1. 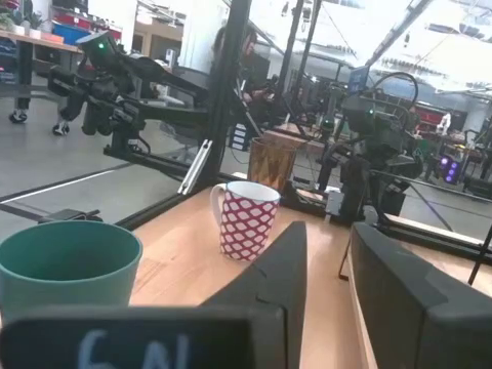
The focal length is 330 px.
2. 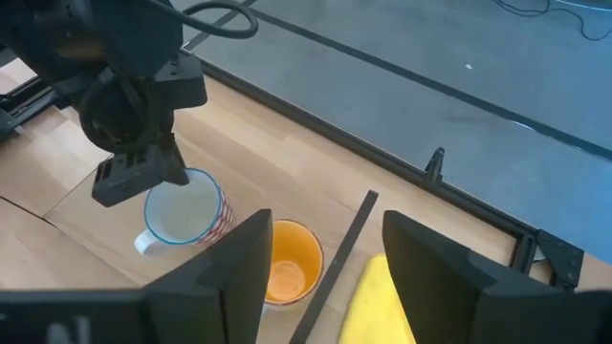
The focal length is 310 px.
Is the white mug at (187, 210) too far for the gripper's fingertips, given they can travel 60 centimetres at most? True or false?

False.

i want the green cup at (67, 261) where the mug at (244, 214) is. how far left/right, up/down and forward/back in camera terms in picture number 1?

Right: 11.5 centimetres, up: 2.0 centimetres, forward: 21.4 centimetres.

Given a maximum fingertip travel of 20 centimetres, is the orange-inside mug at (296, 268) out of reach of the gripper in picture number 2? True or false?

True.

